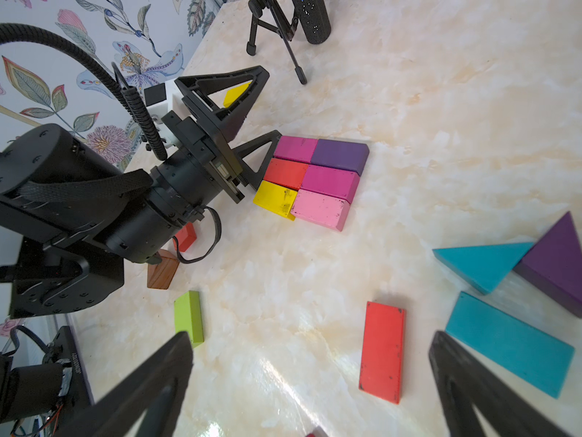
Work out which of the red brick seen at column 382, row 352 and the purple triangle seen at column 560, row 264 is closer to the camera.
The purple triangle
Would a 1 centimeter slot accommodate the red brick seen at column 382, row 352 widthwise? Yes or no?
No
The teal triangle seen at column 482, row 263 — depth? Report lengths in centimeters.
16 centimeters
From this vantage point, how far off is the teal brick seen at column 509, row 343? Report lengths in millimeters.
155 millimeters
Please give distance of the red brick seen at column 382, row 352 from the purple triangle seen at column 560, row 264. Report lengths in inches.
5 inches
